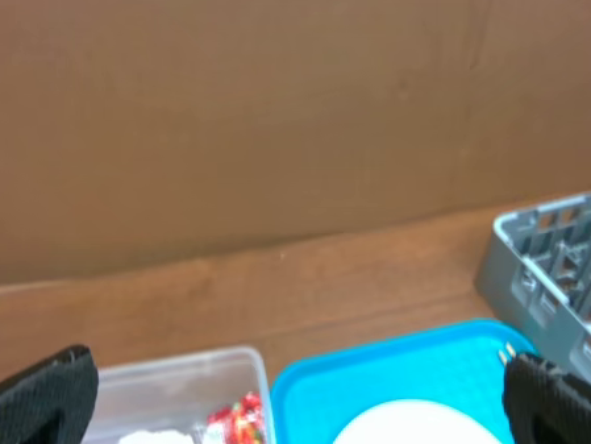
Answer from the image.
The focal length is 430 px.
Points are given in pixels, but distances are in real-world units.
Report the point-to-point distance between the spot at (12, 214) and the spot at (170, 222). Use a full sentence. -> Measured in 3D, the distance from the spot at (12, 214) to the spot at (170, 222) is 20.9 centimeters.
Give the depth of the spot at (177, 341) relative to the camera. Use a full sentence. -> The camera is separated from the spot at (177, 341) by 55.6 centimeters.
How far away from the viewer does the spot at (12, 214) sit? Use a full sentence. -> The range from the camera to the spot at (12, 214) is 58.8 centimeters.
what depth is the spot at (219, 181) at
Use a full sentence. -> The spot at (219, 181) is at a depth of 59.3 centimeters.
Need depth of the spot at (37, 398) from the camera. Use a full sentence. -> In camera coordinates, the spot at (37, 398) has a depth of 7.5 centimeters.
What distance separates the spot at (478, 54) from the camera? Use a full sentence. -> The z-distance from the camera to the spot at (478, 54) is 52.4 centimeters.
